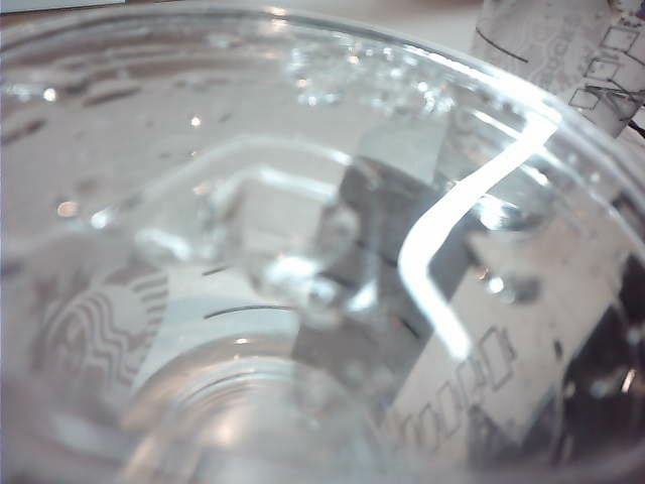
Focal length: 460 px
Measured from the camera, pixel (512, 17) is 6.9 inches away.
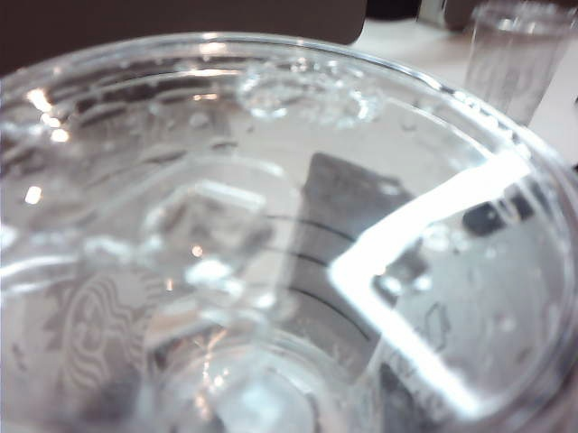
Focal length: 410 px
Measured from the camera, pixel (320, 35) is 25.6 inches away.
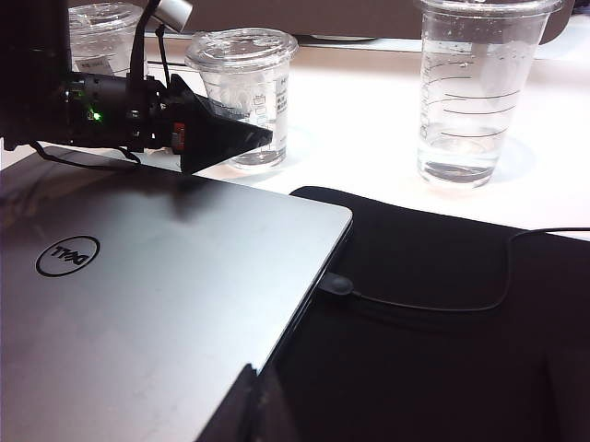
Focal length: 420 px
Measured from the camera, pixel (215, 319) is 9.1 inches away.
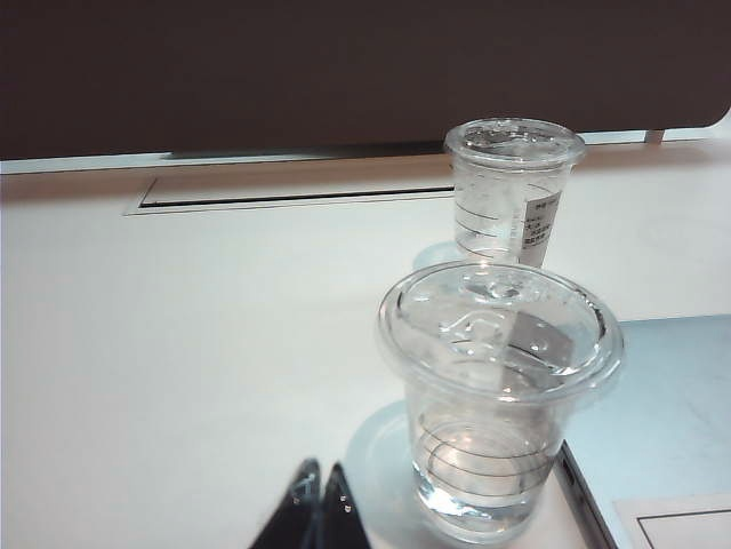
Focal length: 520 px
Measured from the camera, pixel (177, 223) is 21.4 inches away.
